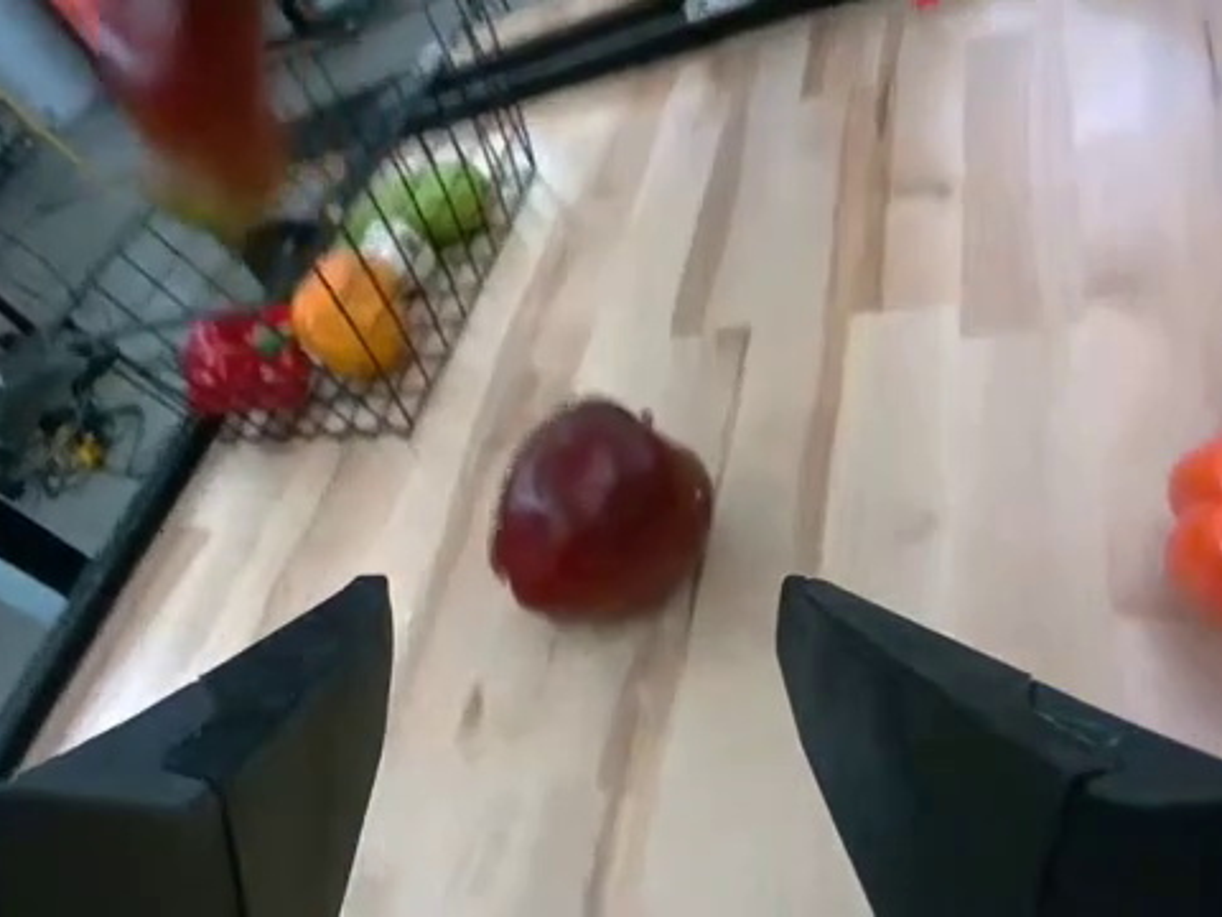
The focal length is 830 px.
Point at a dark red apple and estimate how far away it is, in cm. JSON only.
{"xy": [599, 536], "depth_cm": 28.4}
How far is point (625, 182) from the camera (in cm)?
51.5
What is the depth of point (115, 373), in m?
2.94
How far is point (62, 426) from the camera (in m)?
2.84
